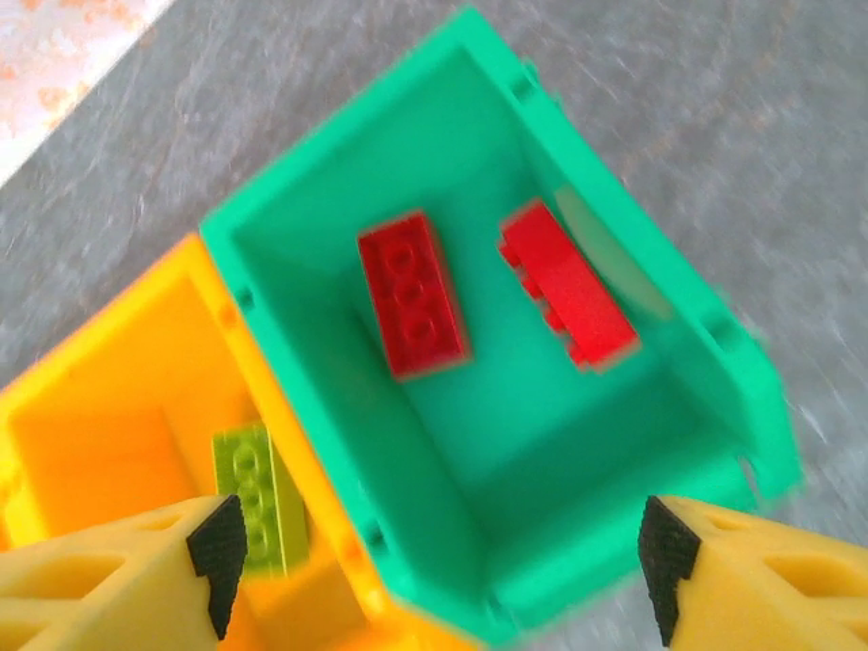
**Question:** If the image were rotated by two quarter turns, would the lime brick near x=258, y=495 sit on the right or left?
**Answer:** right

**Question:** If the image were mirrored left to right before planning, on which side, left or right, would the lime brick near x=258, y=495 appear?
**Answer:** right

